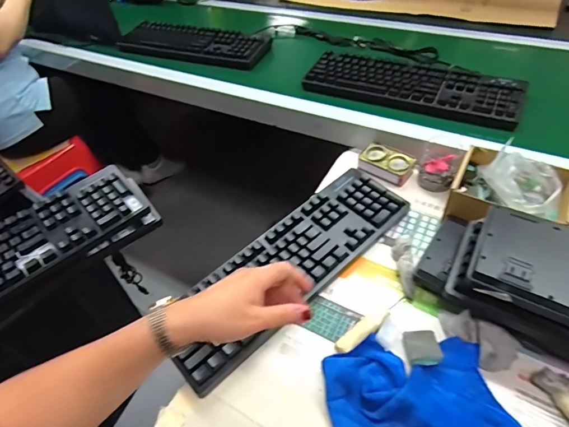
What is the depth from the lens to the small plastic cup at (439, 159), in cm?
66.1
